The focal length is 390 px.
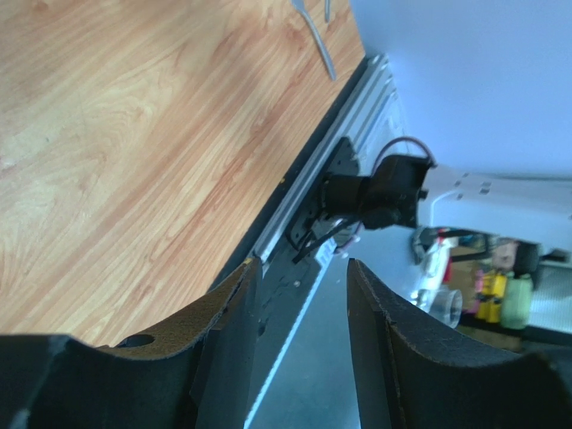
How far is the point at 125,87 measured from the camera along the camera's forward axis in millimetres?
312

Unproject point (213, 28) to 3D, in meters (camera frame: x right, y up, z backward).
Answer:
(-0.070, 0.179, -0.376)

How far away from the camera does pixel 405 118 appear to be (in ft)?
2.54

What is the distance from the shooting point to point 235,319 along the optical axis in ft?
0.30

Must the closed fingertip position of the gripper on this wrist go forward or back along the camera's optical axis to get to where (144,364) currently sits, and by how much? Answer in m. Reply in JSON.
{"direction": "back", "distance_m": 0.105}

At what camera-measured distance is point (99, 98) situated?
0.30m

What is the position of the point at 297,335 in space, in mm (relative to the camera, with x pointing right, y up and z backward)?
(15, -165, -527)

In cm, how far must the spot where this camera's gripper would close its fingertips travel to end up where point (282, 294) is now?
35.3

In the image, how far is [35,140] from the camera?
0.27 m

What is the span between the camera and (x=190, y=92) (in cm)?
36.2

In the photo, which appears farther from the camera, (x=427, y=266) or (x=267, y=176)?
(x=427, y=266)

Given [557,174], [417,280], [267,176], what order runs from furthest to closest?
[417,280] > [557,174] > [267,176]

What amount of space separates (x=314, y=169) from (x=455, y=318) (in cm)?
54.7

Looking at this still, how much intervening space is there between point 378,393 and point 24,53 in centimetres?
29.3

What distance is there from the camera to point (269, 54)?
1.459 ft

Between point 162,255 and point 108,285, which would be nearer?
point 108,285

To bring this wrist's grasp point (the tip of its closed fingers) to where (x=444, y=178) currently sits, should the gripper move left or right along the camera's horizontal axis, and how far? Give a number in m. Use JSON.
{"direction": "right", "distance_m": 0.177}

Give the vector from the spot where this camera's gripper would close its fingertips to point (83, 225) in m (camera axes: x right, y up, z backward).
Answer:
(-0.157, 0.012, -0.146)

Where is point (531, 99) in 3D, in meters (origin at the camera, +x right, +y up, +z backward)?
(0.408, 0.190, -0.619)

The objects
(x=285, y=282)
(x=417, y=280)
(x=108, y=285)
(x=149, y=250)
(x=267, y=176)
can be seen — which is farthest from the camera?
(x=417, y=280)

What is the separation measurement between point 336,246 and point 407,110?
340 mm

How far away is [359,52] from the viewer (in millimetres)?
617

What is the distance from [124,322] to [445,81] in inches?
24.82

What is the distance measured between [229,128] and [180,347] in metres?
0.36

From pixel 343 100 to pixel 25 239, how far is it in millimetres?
461

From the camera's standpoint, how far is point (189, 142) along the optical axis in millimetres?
366

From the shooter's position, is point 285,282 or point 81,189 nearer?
point 81,189
